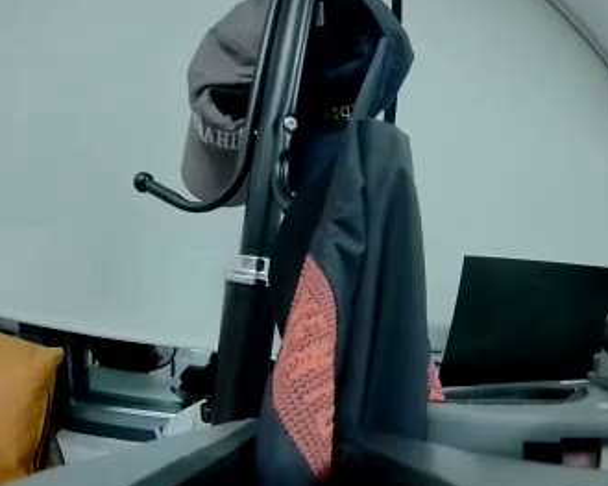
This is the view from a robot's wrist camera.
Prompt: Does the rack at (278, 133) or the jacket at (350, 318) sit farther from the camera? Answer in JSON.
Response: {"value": "rack"}

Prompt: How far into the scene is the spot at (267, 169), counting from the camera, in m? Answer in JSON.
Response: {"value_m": 0.223}

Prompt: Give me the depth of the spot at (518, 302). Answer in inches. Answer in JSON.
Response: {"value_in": 15.7}

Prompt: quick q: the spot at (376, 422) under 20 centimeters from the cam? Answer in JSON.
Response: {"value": true}

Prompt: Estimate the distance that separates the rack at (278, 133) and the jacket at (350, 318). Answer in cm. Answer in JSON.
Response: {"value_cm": 16.9}

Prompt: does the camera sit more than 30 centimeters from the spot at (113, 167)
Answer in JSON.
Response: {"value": true}

